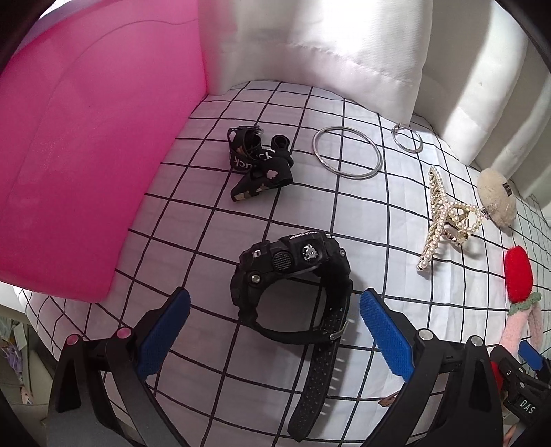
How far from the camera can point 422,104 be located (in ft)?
0.70

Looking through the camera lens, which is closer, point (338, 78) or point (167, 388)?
point (167, 388)

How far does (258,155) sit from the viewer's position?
0.16 metres

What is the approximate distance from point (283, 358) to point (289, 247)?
0.08 m

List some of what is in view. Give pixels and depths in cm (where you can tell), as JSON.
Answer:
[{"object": "black watch", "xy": [293, 275]}, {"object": "checked cloth", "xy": [193, 213], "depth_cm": 16.4}, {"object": "black printed strap", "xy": [255, 162], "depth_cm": 15.7}, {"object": "large silver bangle", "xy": [348, 153]}, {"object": "smaller hoop", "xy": [408, 138]}]

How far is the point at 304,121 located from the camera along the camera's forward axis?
209 mm

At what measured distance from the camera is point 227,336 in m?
0.12

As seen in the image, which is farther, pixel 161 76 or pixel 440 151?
pixel 440 151

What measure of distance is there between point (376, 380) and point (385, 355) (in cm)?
6.2

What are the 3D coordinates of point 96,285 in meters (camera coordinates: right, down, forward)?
(-0.141, 0.044, 0.119)

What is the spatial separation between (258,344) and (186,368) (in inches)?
2.19

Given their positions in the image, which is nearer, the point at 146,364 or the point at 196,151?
the point at 146,364

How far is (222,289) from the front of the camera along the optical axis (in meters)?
0.14

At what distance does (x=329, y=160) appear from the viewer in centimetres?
18.4

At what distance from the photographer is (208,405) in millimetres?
102

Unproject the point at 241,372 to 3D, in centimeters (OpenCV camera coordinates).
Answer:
(-2.2, 9.3, 11.4)

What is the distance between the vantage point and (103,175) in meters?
0.11

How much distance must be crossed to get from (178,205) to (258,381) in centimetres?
15.2
